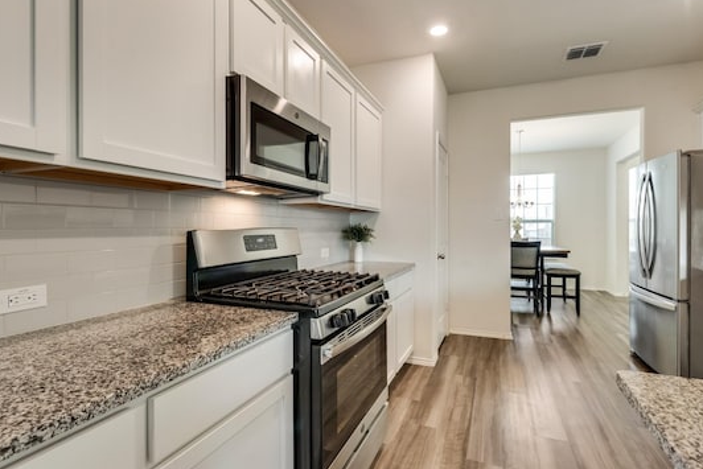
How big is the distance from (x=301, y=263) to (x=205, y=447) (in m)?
1.60

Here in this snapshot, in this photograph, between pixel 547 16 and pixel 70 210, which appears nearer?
pixel 70 210

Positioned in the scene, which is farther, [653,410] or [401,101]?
[401,101]

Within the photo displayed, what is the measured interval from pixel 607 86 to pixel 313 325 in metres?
3.82

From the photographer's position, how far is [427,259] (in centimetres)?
305

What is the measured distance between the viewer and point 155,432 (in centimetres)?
84

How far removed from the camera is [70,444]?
68 cm

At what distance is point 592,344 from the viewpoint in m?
3.50

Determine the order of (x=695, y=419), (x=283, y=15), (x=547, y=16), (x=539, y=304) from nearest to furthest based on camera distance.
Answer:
(x=695, y=419)
(x=283, y=15)
(x=547, y=16)
(x=539, y=304)

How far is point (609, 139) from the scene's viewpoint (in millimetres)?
5724

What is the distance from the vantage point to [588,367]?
291cm

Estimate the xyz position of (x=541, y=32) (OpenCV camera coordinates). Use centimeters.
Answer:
(149, -159, 262)

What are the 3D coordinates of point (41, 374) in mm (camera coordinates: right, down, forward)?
(-670, 303, 811)

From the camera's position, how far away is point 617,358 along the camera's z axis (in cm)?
309

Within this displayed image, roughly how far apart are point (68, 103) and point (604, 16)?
3.20 m

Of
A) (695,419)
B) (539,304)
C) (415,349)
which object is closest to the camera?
(695,419)

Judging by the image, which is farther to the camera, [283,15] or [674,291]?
[674,291]

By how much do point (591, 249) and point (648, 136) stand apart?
12.7 ft

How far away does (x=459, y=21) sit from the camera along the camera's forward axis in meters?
2.54

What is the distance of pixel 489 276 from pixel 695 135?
2278 mm

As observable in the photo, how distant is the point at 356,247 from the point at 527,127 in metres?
3.78

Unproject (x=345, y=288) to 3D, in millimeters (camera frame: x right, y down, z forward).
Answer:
(-22, 246, 1616)

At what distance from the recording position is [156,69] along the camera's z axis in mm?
1157
